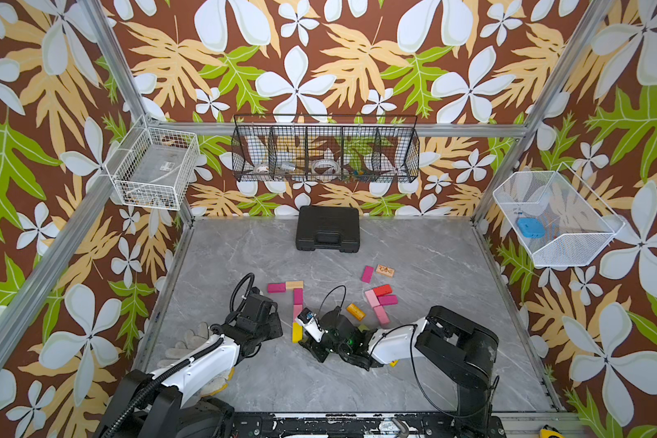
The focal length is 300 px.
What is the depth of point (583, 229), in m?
0.76
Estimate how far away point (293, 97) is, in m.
0.89
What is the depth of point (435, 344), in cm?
50.7
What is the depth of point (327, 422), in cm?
77.5
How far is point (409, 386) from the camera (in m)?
0.83
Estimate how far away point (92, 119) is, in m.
0.73
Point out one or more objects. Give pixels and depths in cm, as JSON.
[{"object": "white mesh basket", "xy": [560, 221], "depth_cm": 83.0}, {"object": "white wire basket", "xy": [149, 167], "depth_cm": 86.4}, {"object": "black wire basket", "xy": [286, 147], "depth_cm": 100.8}, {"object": "black base rail", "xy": [247, 431], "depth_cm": 75.4}, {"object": "magenta block", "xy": [383, 300], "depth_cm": 102.6}, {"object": "black plastic tool case", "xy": [345, 221], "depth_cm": 116.9}]
